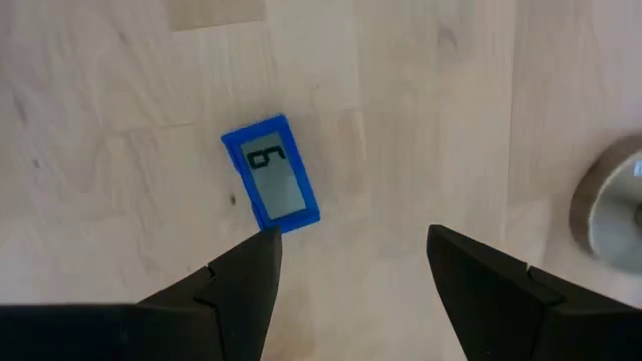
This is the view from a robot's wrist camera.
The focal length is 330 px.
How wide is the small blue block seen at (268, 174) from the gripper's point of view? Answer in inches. 1.3 in, roughly.
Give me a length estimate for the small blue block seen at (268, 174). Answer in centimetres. About 6.0 cm.
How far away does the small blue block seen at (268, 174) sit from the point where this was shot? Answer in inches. The depth is 6.8 in.
